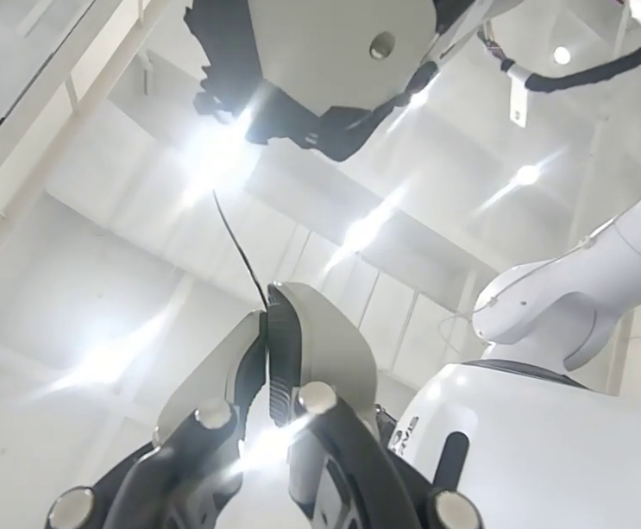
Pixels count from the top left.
### Quick one: depth of the point at (x=151, y=89)?
About 17 ft from the camera.

### Quick one: depth of the point at (x=567, y=519)?
Close to 1 ft.

### Which lies at a shorter distance from the camera: the point at (x=2, y=442) or the point at (x=136, y=166)?
That would be the point at (x=2, y=442).

